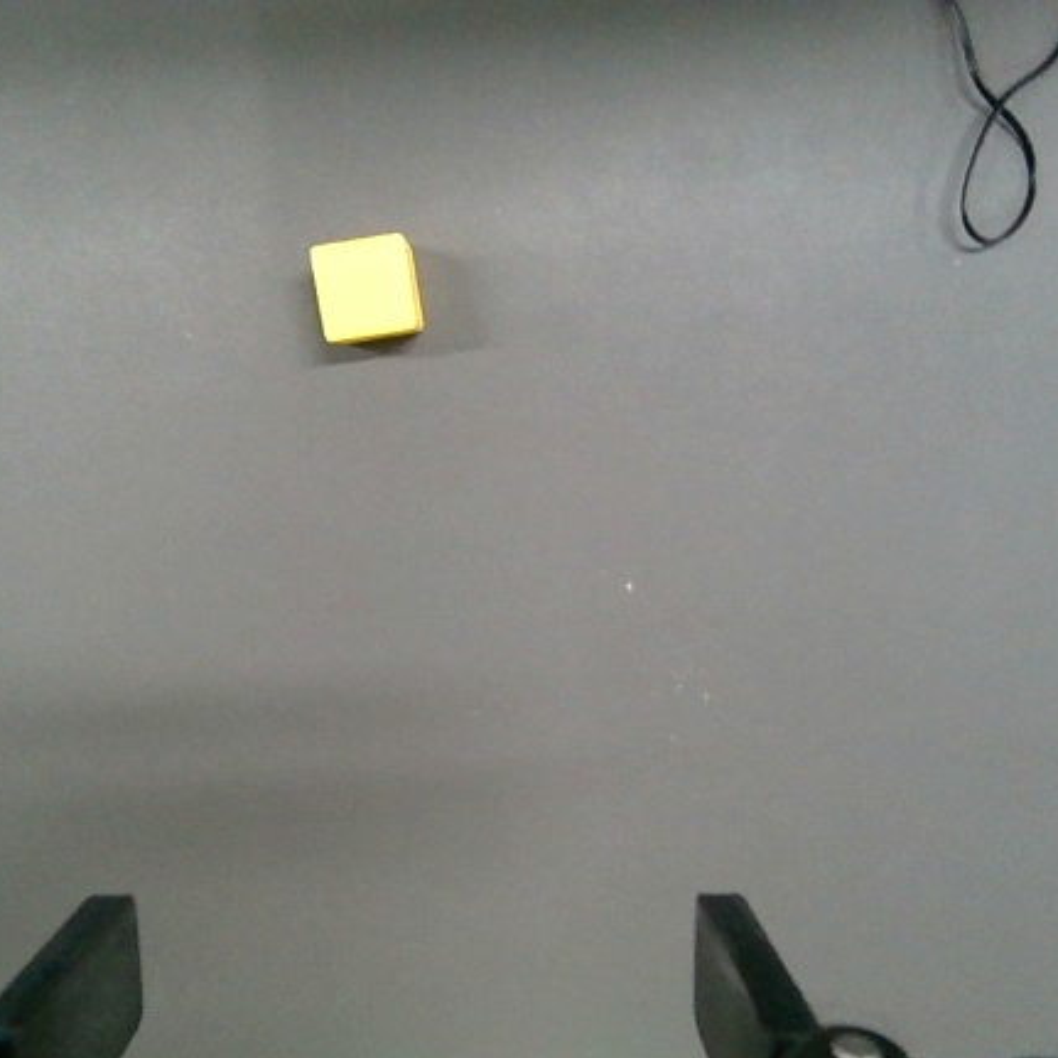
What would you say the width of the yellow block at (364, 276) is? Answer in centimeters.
About 5 cm, judging by the image.
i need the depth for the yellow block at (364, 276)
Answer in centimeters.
The camera is 50 cm from the yellow block at (364, 276).
